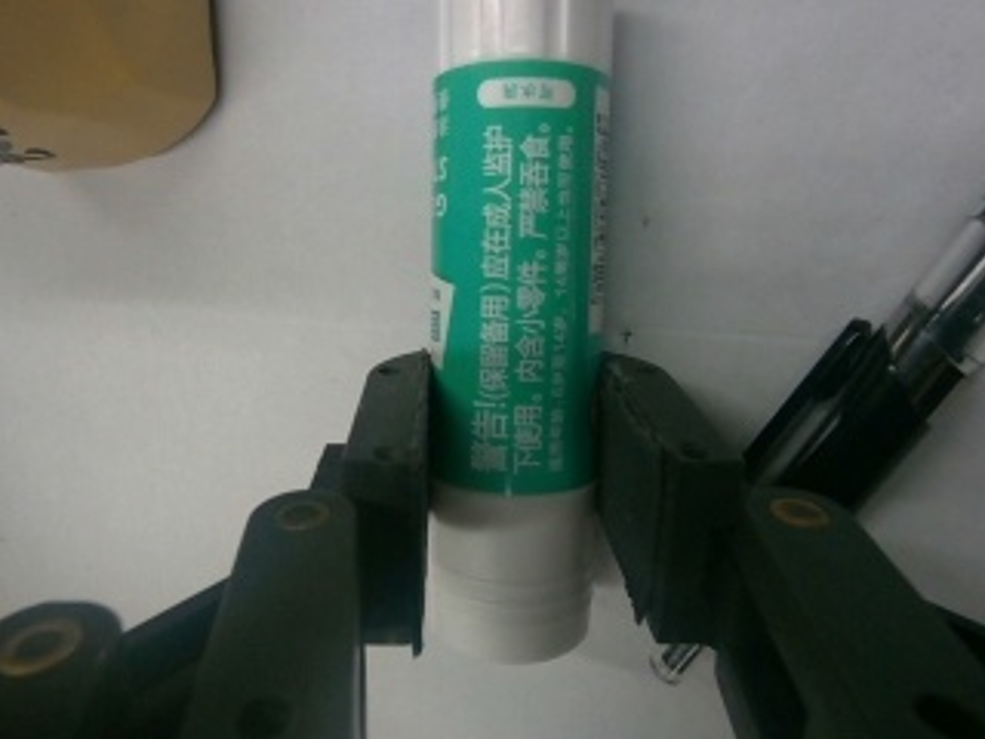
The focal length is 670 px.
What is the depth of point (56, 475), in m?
0.199
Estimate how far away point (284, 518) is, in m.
0.069
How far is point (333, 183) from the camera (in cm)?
13.0
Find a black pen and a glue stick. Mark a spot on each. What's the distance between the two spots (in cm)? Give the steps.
Black pen: pixel (848, 423), depth: about 8.4 cm
Glue stick: pixel (521, 87), depth: about 7.3 cm
Offset across the image: about 5.7 cm
Depth offset = 8.4 - 7.3 = 1.1 cm
Distance = sqrt(offset across the image^2 + depth offset^2) = sqrt(5.7^2 + 1.1^2) = 5.8 cm
